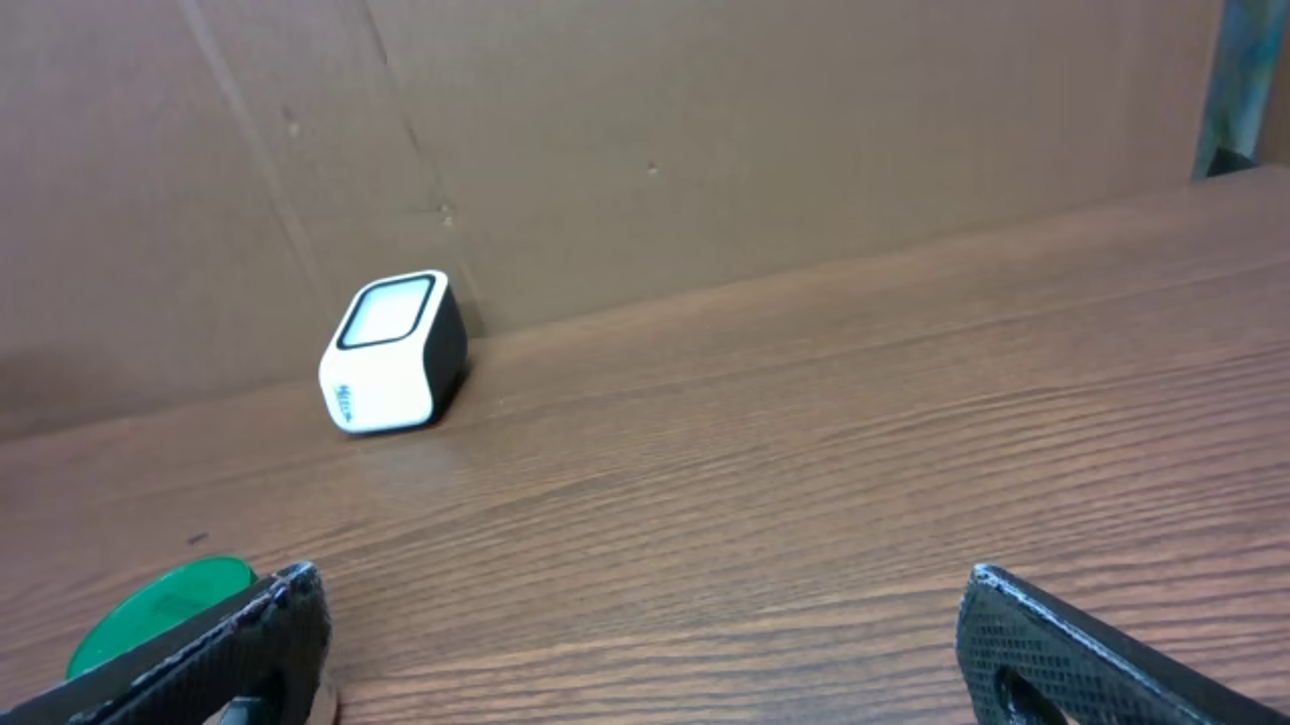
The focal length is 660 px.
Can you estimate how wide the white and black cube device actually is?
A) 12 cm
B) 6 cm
A) 12 cm
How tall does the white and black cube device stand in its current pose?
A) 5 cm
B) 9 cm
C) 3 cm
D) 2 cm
B) 9 cm
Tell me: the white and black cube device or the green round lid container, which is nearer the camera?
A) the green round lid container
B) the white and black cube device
A) the green round lid container
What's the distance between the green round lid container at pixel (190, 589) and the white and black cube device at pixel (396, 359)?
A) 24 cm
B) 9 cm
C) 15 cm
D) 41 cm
A) 24 cm
